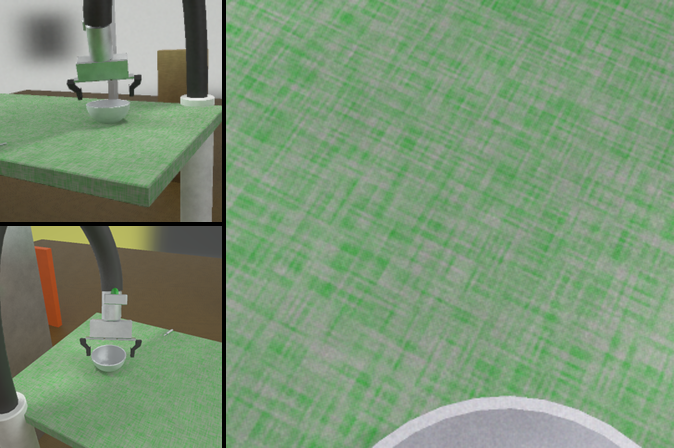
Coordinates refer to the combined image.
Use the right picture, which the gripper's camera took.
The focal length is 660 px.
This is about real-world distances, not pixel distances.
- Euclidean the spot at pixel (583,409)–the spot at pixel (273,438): 9 cm
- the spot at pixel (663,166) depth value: 24 cm
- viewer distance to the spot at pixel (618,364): 21 cm
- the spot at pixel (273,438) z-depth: 20 cm
